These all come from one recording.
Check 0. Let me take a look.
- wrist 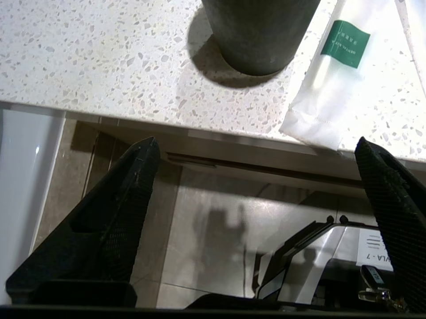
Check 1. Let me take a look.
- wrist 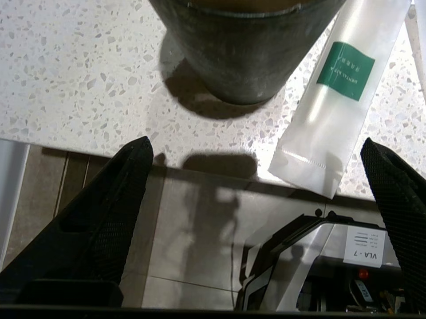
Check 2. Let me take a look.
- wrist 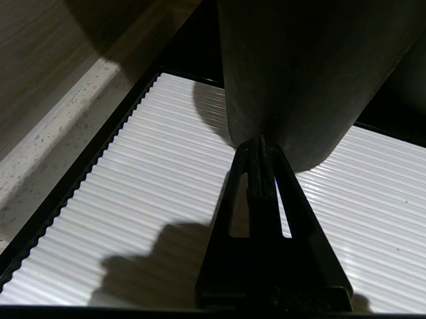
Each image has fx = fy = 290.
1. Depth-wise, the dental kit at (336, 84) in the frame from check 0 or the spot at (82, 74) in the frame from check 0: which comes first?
The dental kit at (336, 84) in the frame from check 0
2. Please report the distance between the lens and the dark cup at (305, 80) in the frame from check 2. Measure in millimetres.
91 millimetres
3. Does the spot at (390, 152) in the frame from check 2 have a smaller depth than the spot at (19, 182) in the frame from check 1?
Yes
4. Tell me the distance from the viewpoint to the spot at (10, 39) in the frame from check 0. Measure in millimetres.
241 millimetres
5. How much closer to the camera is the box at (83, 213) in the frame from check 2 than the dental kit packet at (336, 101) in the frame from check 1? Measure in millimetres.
26 millimetres
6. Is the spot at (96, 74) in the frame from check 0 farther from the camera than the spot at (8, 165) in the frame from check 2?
Yes
